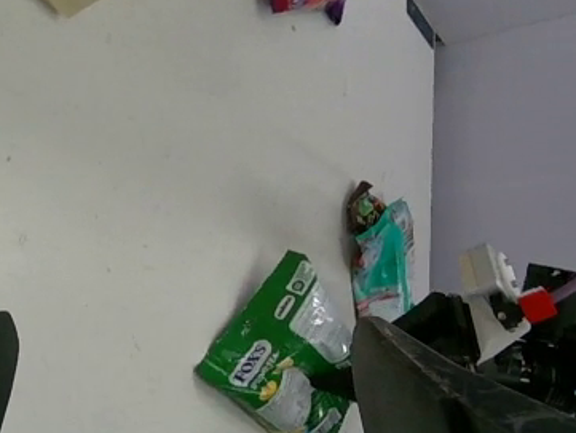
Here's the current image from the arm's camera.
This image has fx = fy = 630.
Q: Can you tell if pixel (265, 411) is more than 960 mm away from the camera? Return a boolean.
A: false
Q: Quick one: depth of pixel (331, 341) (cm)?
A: 52.5 cm
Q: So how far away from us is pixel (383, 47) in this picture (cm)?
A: 81.3 cm
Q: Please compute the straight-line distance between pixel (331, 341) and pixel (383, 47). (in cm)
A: 43.2 cm
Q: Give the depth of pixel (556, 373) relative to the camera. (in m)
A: 0.505 m
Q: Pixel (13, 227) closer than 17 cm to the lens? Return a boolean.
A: false
